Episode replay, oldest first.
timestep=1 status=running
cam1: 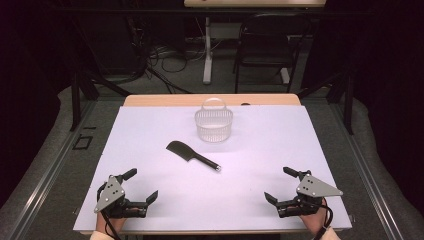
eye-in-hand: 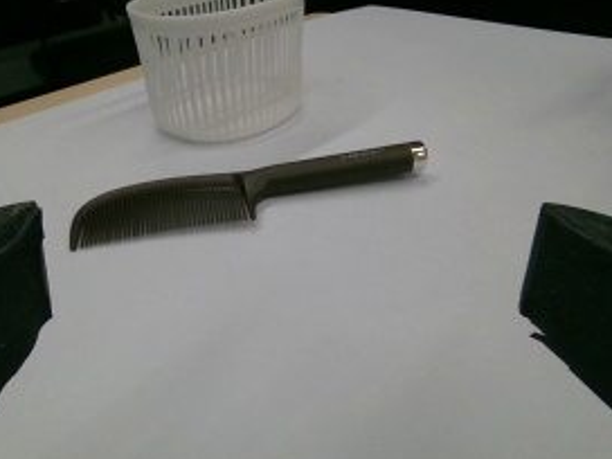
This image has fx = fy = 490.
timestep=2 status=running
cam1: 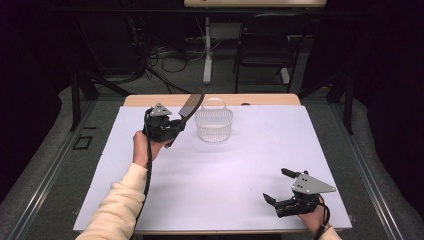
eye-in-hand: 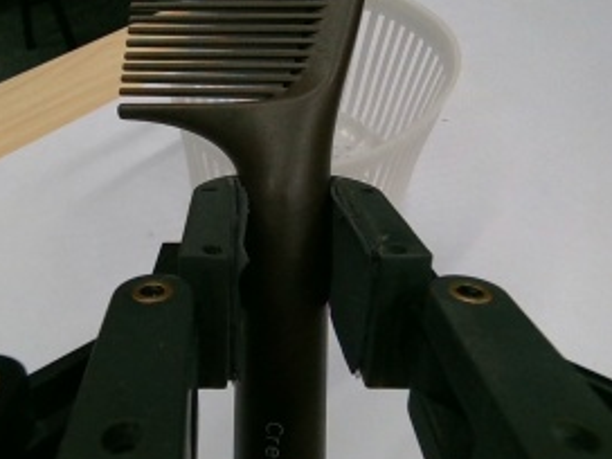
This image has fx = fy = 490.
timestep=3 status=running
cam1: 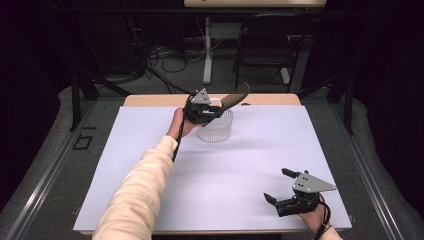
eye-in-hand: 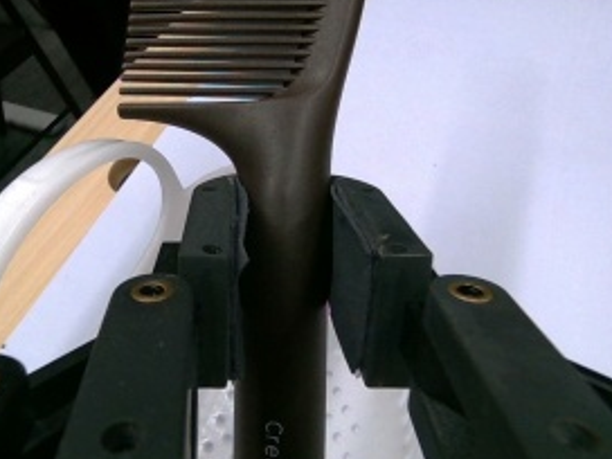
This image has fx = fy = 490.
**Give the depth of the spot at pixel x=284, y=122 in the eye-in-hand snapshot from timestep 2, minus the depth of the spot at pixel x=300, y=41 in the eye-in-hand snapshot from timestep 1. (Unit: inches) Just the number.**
-10.5

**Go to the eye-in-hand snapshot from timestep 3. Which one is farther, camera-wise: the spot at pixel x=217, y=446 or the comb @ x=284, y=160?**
spot at pixel x=217, y=446

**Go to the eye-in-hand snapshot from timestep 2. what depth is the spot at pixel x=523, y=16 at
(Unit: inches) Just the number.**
16.9

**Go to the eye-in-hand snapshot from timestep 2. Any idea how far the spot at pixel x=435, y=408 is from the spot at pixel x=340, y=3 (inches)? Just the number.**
3.1

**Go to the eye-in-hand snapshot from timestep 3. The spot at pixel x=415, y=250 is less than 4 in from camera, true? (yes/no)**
yes

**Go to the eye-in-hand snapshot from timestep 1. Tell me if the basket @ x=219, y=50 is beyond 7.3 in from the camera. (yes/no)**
yes

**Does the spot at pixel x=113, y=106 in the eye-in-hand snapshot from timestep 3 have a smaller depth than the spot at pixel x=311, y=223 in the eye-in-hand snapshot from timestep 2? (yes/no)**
no

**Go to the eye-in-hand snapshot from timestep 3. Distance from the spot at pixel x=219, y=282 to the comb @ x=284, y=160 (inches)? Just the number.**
1.2

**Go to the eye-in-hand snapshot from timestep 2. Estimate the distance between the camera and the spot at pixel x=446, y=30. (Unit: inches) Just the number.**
9.3

